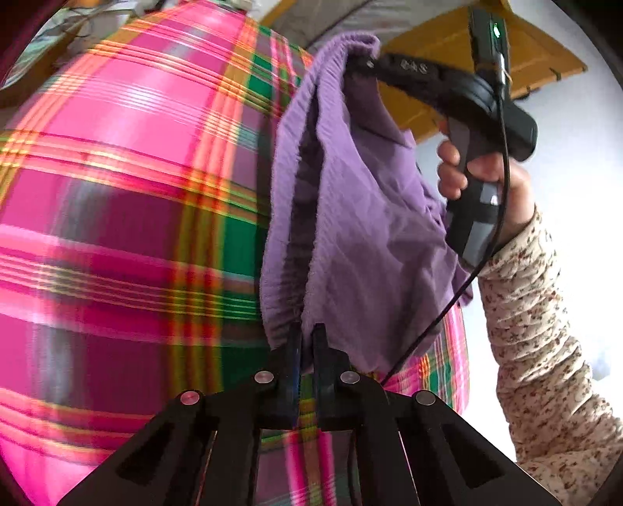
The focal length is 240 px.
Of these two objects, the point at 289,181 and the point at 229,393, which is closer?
the point at 229,393

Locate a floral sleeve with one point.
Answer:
(545, 330)

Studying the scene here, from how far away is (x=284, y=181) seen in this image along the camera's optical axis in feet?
0.497

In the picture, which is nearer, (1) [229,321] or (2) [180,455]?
(2) [180,455]

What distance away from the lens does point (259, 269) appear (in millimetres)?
130

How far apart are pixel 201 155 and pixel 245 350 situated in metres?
0.113

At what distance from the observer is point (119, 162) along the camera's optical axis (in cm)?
8.4

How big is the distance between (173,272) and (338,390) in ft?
0.280

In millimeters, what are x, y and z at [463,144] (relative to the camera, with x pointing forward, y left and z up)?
(159, -135, 108)

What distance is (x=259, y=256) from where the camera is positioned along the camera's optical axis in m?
0.132

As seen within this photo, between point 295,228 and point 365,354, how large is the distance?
0.097m

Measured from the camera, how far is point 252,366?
110 mm

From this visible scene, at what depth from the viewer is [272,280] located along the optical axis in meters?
0.130

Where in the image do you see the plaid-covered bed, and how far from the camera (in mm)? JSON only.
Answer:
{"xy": [129, 218], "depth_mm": 85}

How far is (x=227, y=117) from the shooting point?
14.3 centimetres

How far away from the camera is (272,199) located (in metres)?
0.142

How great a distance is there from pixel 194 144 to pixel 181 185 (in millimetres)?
32

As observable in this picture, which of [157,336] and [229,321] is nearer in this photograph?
[157,336]

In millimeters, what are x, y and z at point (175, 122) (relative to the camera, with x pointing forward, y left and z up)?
(112, 83, 90)
